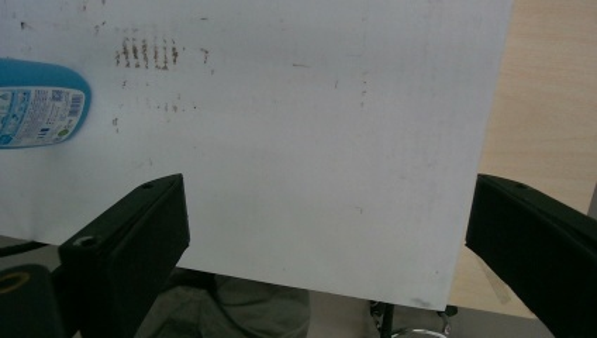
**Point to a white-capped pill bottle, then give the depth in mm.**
not in this picture

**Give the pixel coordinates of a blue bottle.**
<38, 106>

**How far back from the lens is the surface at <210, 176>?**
332 millimeters

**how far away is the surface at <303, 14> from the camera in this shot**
288 millimeters

